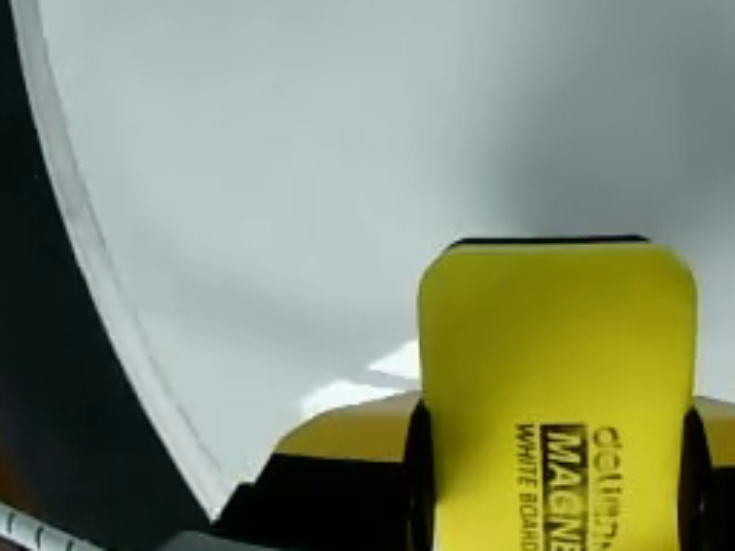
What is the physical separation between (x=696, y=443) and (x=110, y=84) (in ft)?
0.78

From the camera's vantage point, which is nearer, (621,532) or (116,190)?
(621,532)

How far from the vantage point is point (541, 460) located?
3.78 inches

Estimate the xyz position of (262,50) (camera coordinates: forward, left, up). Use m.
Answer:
(0.209, 0.041, 0.078)

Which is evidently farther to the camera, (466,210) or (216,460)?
(216,460)

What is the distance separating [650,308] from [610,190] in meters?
0.11

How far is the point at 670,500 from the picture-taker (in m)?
0.09

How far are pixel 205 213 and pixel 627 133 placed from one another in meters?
0.15

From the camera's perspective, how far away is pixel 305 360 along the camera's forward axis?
0.721ft

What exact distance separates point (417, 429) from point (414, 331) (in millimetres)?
108

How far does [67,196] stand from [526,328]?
0.710ft

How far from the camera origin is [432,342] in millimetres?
103

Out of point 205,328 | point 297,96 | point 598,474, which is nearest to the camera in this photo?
point 598,474

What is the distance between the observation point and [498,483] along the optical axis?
10.0 centimetres

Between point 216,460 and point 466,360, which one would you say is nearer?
point 466,360

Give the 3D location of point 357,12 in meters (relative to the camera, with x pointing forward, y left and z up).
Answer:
(0.198, 0.007, 0.090)

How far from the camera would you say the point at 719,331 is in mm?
183

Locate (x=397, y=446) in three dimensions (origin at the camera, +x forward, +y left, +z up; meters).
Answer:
(0.093, -0.003, -0.027)

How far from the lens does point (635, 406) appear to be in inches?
3.57

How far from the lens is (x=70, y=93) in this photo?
23.4cm

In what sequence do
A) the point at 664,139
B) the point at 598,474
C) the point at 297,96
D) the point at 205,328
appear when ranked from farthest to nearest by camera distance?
1. the point at 205,328
2. the point at 297,96
3. the point at 664,139
4. the point at 598,474

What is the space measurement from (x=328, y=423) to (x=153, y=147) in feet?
0.53

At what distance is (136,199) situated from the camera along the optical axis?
0.23 metres
